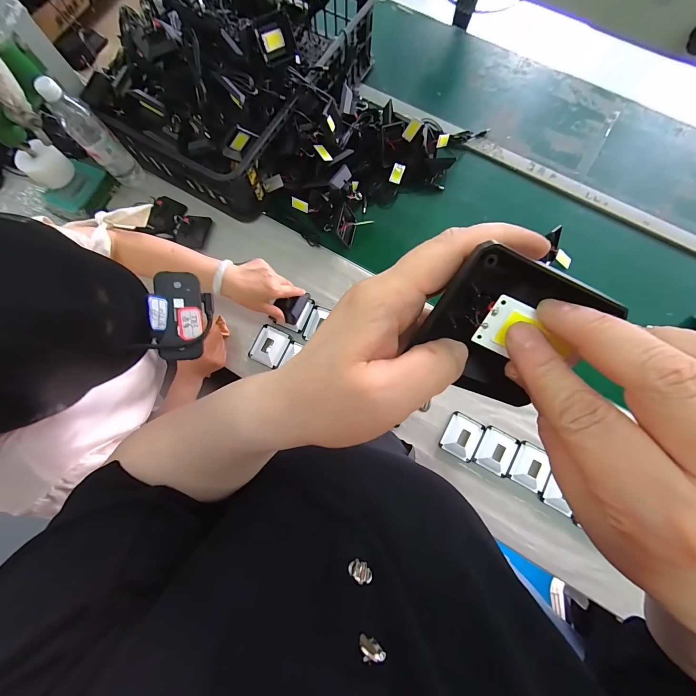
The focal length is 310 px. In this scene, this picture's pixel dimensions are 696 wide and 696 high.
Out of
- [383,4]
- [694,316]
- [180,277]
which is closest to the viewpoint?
[180,277]

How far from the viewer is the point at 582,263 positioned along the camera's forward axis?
0.714 m

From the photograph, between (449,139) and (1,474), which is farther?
(449,139)

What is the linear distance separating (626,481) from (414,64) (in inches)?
48.39

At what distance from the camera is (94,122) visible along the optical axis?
673mm

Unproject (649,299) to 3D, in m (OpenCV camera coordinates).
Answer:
(0.694, -0.111, 0.716)

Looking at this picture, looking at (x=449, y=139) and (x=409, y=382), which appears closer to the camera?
(x=409, y=382)

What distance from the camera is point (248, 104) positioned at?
2.014ft

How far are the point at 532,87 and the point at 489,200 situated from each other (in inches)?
13.39

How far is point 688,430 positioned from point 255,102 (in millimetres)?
788

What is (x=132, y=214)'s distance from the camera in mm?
537

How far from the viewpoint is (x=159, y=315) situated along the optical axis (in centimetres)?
34.9

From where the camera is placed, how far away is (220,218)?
2.408 ft

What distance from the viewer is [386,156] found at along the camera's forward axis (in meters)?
0.711

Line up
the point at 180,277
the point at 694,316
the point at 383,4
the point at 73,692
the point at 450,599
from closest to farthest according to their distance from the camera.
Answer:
the point at 73,692 → the point at 450,599 → the point at 180,277 → the point at 694,316 → the point at 383,4

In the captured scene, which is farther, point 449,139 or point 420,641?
point 449,139

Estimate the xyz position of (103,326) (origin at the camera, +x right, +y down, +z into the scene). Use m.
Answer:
(-0.227, -0.020, 0.288)

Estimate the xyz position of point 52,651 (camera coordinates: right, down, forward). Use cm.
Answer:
(-12.6, 12.9, 13.2)

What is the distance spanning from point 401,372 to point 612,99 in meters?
1.176

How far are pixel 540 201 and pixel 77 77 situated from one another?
107.2cm

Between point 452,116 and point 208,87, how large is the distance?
588 millimetres

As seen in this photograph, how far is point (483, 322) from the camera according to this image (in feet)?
0.451

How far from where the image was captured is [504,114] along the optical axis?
781 mm
